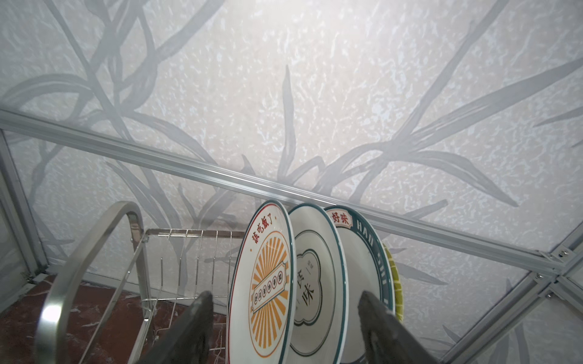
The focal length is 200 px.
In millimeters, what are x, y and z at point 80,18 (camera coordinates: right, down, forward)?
(-333, -256, 337)

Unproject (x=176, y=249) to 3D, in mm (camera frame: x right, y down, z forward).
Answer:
(-279, 160, 535)

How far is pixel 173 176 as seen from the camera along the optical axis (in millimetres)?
445

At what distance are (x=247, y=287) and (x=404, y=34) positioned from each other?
42.8 centimetres

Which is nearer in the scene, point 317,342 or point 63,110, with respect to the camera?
point 317,342

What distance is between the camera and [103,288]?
1.799 feet

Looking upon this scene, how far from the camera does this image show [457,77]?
0.33 metres

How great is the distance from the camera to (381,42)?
12.67 inches

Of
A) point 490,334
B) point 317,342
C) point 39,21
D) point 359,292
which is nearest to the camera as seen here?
point 317,342

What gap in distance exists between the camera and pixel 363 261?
0.24 metres

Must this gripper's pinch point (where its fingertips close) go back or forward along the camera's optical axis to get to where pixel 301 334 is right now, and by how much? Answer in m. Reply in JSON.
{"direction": "forward", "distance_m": 0.145}

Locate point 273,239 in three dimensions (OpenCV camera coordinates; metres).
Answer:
(-0.013, 0.067, 0.261)

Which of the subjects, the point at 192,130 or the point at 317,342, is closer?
the point at 317,342

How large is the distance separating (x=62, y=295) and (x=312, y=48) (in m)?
0.40

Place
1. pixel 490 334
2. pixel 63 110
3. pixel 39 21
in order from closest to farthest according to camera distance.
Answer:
pixel 39 21 < pixel 63 110 < pixel 490 334

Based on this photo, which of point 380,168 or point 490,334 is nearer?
point 380,168

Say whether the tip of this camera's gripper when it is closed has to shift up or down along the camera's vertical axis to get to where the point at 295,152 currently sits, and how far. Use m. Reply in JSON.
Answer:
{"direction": "up", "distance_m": 0.109}

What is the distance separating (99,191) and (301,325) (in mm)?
523

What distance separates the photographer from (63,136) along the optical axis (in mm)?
395

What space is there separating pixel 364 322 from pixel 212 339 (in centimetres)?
56.1

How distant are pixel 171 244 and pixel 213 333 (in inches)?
9.36

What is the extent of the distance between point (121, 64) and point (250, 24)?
0.24 m

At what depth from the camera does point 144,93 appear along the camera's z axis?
38.0 cm

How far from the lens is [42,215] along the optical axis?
20.30 inches

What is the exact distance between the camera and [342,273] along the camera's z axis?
180 mm

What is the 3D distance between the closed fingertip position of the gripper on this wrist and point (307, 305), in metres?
0.17

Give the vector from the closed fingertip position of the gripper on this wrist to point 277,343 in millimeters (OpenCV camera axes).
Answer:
(-5, 90, 98)
